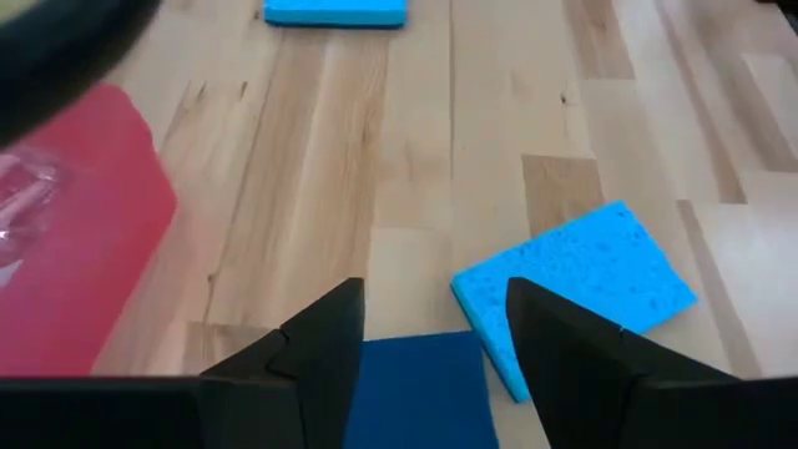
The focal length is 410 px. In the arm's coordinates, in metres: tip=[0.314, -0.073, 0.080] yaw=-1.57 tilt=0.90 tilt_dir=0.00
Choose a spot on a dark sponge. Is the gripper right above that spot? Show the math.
Dark sponge: at (418, 389)
Where the gripper would land: (426, 363)
Offset right in the image ≈ -0.003 m
Offset up in the image ≈ -0.010 m
Image right, in the arm's axes = (cos(yaw), sin(yaw)) = (cos(-1.57), sin(-1.57)) = (0.001, -1.000)
Image up, in the arm's axes = (-sin(yaw), cos(yaw)) = (1.000, 0.001)
Move = offset right × image right + offset up × image up = -0.003 × (0.001, -1.000) + (-0.010) × (1.000, 0.001) = (-0.010, 0.003) m
Goal = tip + move = (0.314, -0.073) + (-0.010, 0.003) = (0.304, -0.070) m
Length of the move = √((-0.010)² + 0.003²) = 0.010 m
Lined up (within 0.02 m)? 0.010 < 0.02, so yes
